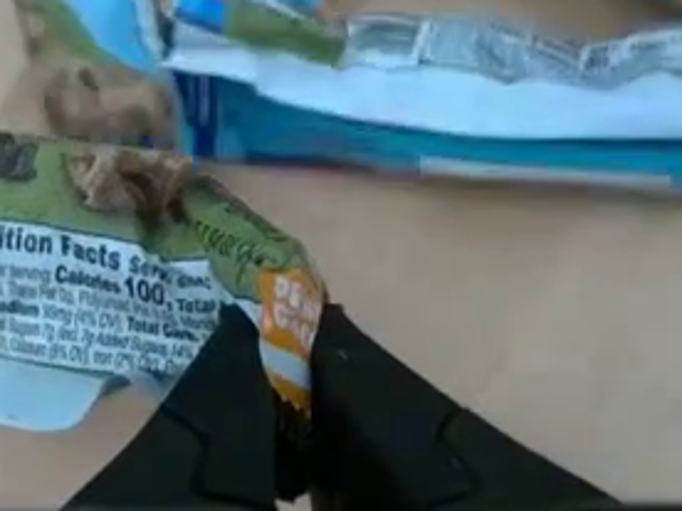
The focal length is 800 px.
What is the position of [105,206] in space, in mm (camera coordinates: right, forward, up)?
(-34, 110, 7)

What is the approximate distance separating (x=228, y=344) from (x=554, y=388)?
8.5 centimetres

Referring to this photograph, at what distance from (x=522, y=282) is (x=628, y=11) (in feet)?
0.204

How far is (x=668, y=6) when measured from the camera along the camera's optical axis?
17.4 cm

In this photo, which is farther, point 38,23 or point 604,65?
point 38,23

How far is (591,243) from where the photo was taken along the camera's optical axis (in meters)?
0.166

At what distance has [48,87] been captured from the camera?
6.70 inches

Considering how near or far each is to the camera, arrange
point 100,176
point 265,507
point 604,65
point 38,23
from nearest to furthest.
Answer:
point 265,507 < point 100,176 < point 604,65 < point 38,23

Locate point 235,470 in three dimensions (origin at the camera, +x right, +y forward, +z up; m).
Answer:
(-0.009, 0.065, -0.017)

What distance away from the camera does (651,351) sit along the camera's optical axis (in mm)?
159

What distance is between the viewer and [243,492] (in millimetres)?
62

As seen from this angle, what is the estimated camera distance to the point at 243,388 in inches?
3.20

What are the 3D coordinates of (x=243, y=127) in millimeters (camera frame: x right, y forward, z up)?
(-22, 175, 29)

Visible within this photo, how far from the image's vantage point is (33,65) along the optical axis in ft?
0.571

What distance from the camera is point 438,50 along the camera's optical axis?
16.4 centimetres

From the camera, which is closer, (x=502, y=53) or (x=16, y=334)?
(x=16, y=334)

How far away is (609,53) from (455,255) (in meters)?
0.048

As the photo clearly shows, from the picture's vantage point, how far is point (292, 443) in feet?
0.317

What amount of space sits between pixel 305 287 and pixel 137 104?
0.080 meters

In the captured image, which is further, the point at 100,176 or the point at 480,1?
the point at 480,1

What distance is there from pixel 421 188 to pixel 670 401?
0.197ft

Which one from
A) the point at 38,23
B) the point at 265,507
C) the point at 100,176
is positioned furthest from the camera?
the point at 38,23

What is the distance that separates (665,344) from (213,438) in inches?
4.43
